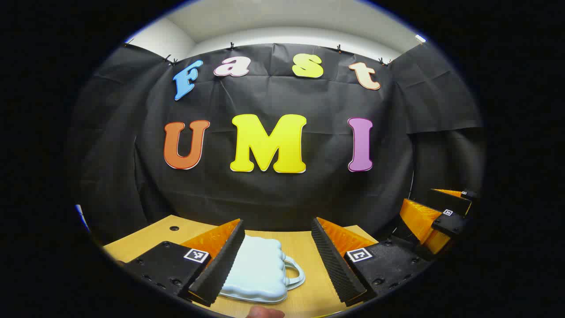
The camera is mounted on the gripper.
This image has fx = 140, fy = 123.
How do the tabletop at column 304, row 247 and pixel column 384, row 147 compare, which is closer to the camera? the tabletop at column 304, row 247
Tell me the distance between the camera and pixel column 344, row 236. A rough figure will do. 9 cm
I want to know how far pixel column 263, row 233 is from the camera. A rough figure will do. 56 cm
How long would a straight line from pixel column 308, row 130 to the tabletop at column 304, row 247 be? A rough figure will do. 56 cm
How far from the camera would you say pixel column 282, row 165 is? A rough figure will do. 57 cm
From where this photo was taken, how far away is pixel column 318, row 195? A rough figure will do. 57 cm
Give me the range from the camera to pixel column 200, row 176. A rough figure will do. 56 cm
